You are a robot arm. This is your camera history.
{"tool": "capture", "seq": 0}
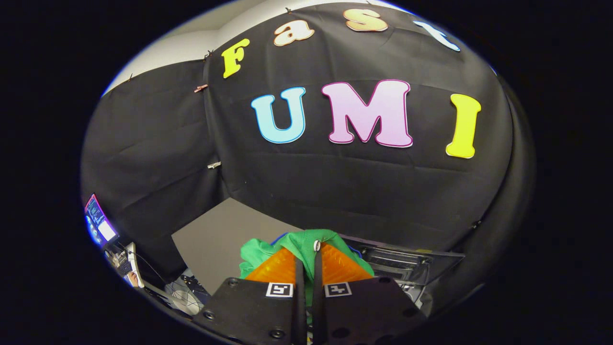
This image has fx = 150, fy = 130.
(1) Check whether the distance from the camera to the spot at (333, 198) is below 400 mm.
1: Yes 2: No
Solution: 2: No
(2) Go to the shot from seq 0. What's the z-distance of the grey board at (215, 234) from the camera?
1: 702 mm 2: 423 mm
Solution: 2: 423 mm
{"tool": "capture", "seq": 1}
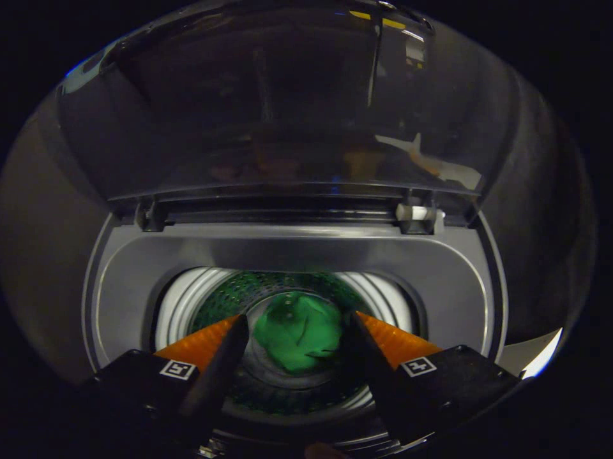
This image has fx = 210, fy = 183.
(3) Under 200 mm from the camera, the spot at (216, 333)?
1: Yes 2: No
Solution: 1: Yes
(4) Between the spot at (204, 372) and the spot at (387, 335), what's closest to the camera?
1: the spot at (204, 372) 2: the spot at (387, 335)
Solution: 1: the spot at (204, 372)
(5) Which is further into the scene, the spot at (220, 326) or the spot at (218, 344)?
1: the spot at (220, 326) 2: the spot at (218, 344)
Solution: 1: the spot at (220, 326)
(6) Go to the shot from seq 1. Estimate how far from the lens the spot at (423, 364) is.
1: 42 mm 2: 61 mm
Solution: 2: 61 mm
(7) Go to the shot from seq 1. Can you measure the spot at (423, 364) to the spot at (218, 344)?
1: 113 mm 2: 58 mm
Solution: 1: 113 mm
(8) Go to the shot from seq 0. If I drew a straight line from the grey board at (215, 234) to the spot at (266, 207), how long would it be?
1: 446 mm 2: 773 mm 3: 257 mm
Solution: 2: 773 mm
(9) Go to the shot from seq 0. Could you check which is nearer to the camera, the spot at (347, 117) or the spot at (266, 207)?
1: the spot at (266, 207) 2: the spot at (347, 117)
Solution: 2: the spot at (347, 117)
